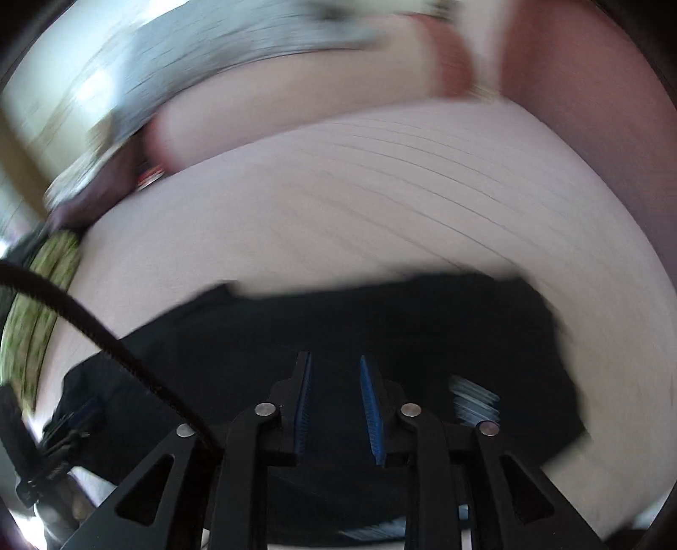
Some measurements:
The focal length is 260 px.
distance camera to the surface at (231, 246) - 12.3in
the surface at (413, 444) to the surface at (488, 238) straight line - 9.4in
distance from the surface at (231, 246) to the surface at (540, 395) - 14.1in
the surface at (413, 444) range from camera - 2.6in
distance from camera to the surface at (412, 109) - 16.6in
the surface at (488, 238) depth - 9.2in
farther one between the surface at (282, 431) and the surface at (498, 402) - the surface at (498, 402)
the surface at (498, 402) → the surface at (282, 431) length - 5.9in
